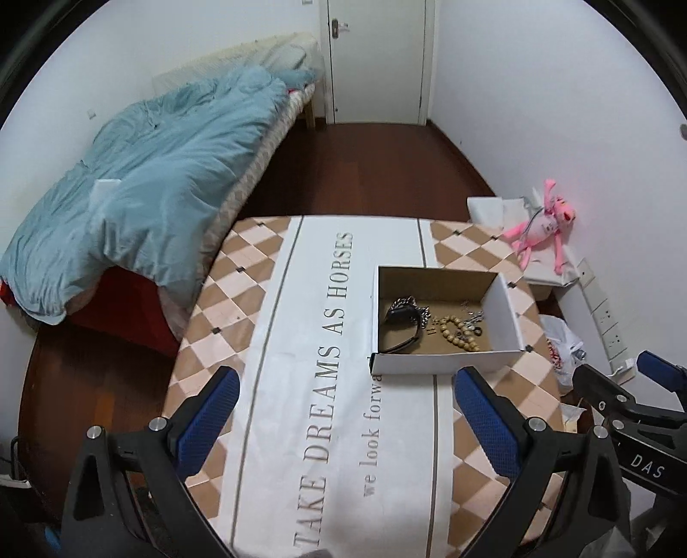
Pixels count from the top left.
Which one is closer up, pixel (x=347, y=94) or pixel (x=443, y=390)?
pixel (x=443, y=390)
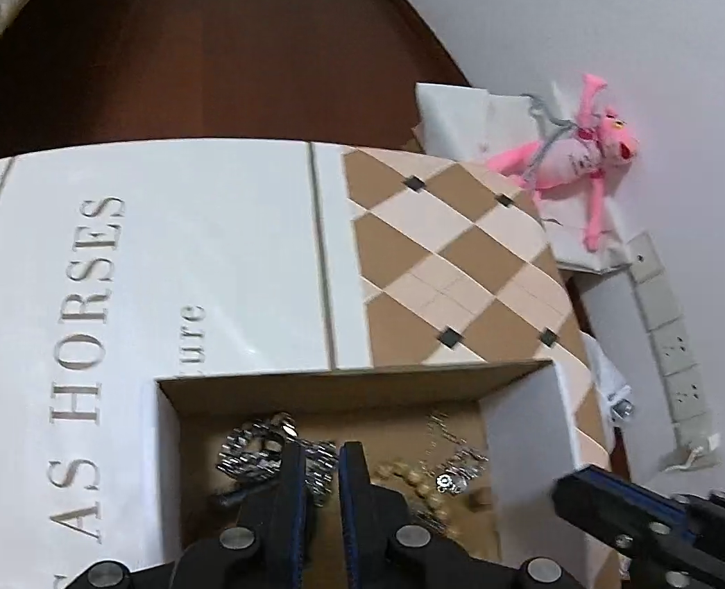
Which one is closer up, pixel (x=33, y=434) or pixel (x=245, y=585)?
pixel (x=245, y=585)
